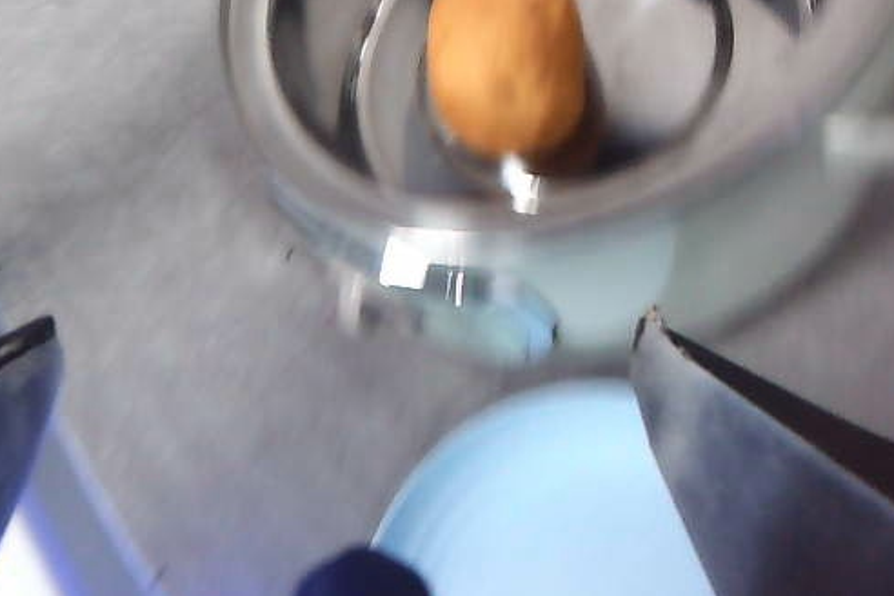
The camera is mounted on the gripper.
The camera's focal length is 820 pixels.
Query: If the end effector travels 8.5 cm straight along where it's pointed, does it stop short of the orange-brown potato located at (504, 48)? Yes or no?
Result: yes
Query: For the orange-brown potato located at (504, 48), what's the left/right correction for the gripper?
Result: right 0.057 m
